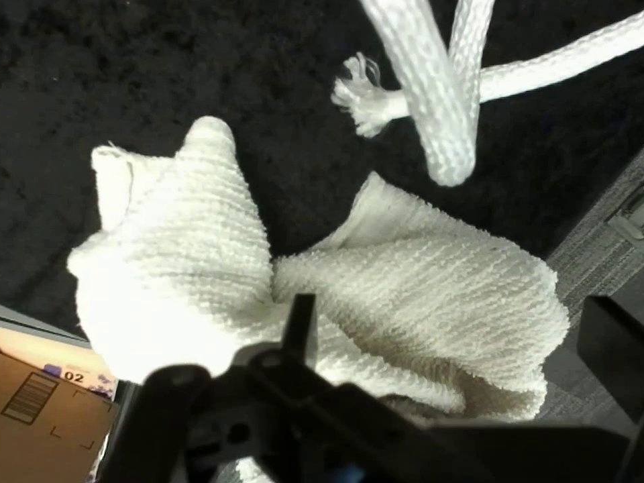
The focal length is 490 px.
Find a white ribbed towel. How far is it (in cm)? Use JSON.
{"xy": [443, 319], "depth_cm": 21.7}
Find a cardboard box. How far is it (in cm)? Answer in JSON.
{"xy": [17, 423], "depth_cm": 60.3}
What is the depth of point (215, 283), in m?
0.189
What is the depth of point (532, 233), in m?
0.247
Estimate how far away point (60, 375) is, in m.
0.684
